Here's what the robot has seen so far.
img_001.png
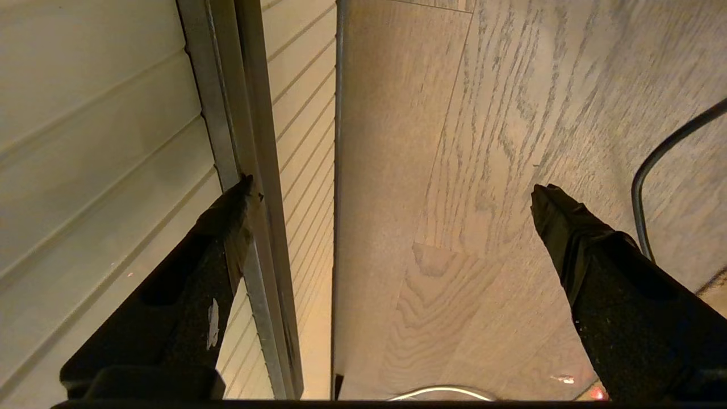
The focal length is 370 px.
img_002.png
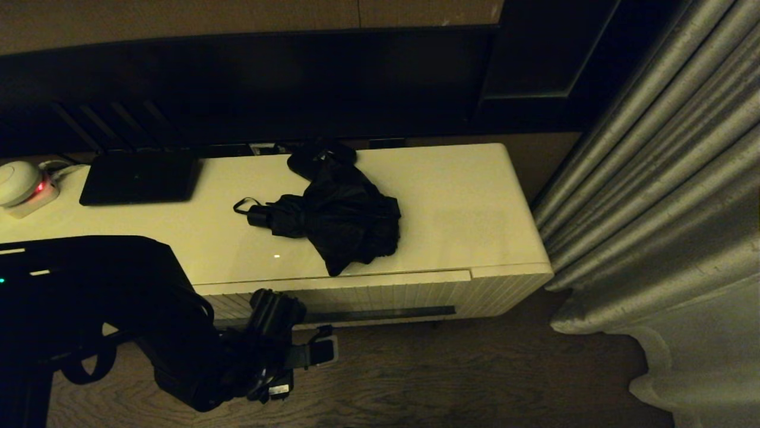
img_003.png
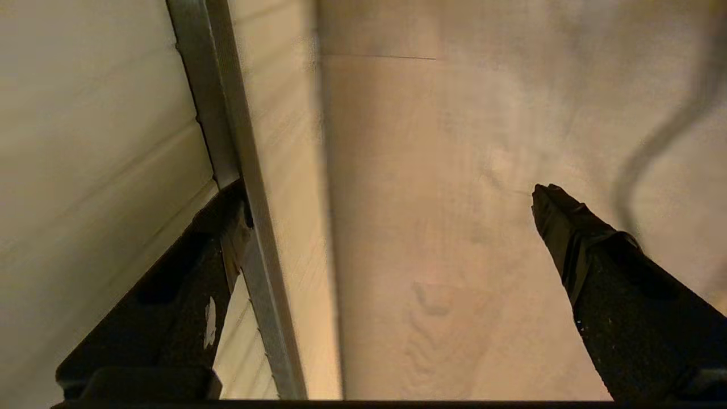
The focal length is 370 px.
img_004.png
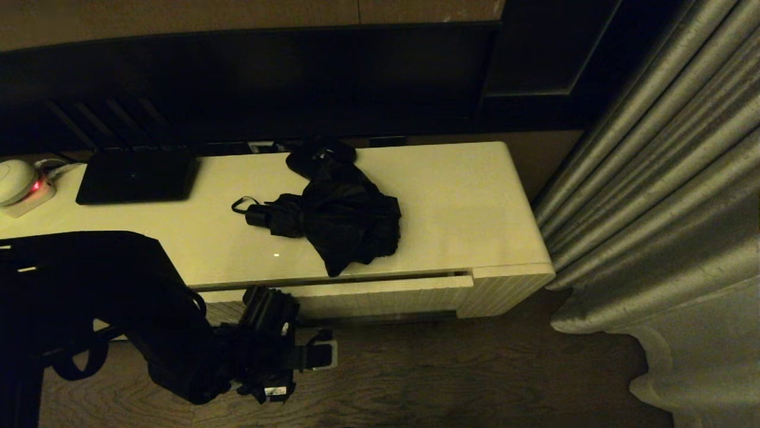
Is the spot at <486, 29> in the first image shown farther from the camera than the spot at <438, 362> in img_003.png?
no

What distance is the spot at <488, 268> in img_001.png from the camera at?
approximately 52.9 cm

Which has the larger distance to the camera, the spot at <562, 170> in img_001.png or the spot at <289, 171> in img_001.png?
the spot at <562, 170> in img_001.png

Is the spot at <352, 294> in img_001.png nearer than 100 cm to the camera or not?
yes

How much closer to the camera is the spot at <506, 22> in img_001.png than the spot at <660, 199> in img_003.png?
8.0 cm

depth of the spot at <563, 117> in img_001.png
approximately 36.0 cm

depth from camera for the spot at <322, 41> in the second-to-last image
approximately 34.7 cm

